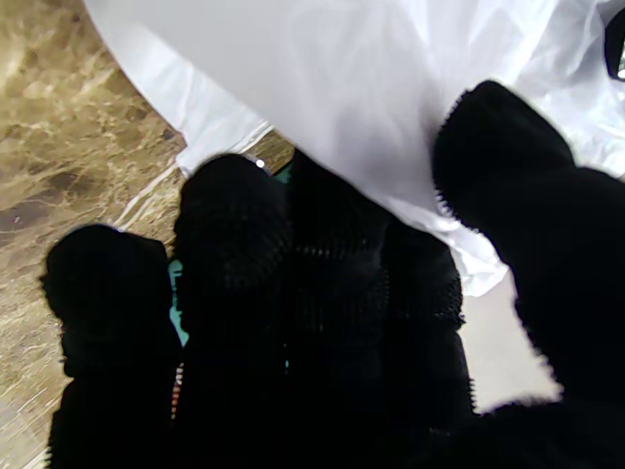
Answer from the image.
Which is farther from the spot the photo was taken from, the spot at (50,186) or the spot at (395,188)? the spot at (50,186)
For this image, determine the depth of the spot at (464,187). 3.1 inches
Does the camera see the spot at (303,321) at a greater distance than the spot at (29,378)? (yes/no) no
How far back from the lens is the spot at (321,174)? 3.6 inches
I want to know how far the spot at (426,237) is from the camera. 4.3 inches
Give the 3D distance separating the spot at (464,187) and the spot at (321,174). 1.3 inches
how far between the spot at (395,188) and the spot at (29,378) 10.8 inches
